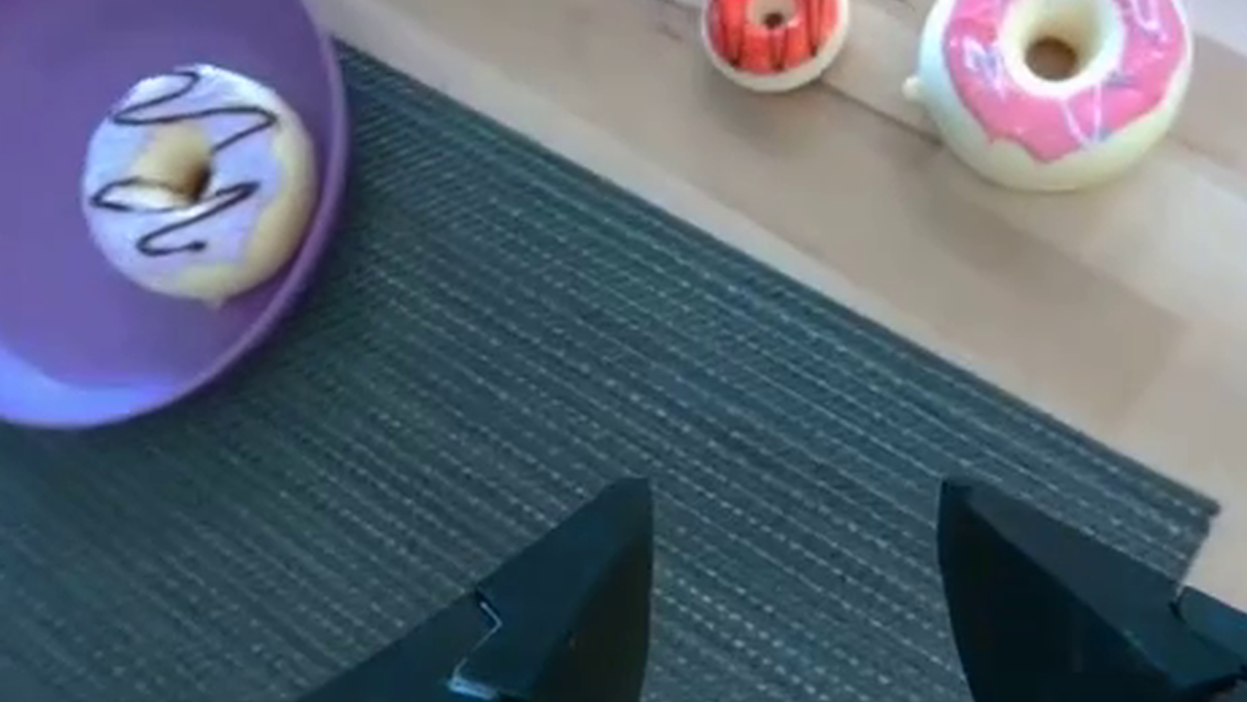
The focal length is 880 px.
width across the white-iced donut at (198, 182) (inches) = 3.3
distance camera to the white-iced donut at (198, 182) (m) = 0.318
